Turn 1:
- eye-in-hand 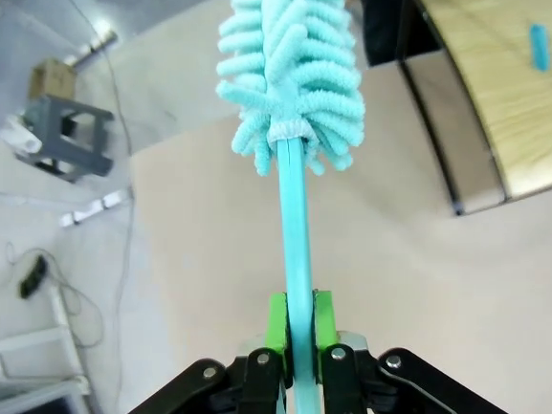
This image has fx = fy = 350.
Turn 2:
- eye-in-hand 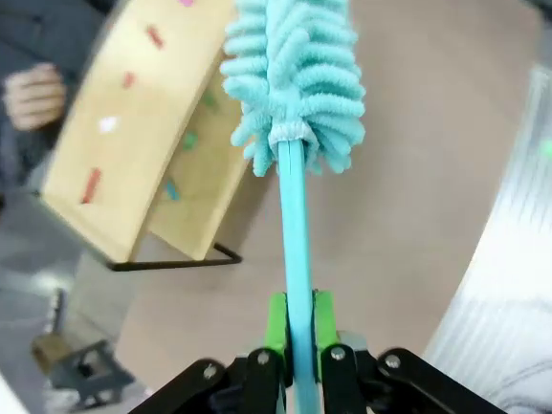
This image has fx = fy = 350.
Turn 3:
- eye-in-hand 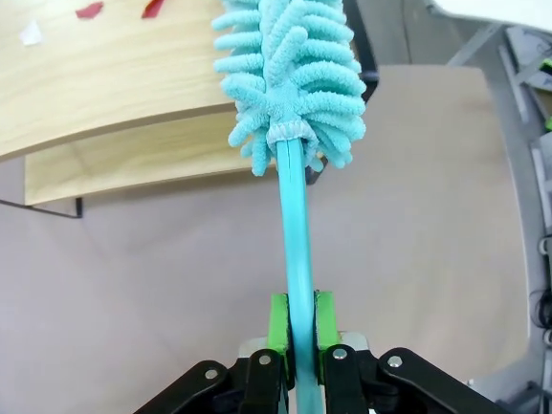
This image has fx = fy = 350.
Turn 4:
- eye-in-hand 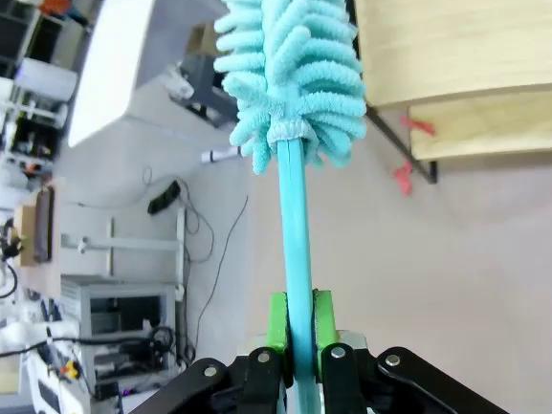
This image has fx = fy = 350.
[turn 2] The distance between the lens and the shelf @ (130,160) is 37.4 cm.
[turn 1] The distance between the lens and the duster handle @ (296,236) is 12.7 cm.
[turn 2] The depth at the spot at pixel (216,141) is 54.7 cm.
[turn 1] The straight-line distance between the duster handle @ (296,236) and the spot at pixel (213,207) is 32.1 cm.
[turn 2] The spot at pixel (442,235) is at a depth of 57.6 cm.
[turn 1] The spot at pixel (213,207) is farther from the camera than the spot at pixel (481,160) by 7.5 cm.
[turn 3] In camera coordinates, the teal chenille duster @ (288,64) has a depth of 12.2 cm.
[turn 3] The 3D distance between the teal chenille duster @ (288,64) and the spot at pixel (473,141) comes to 58.5 cm.
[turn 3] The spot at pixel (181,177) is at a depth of 38.9 cm.
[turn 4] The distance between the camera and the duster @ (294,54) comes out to 11.9 cm.
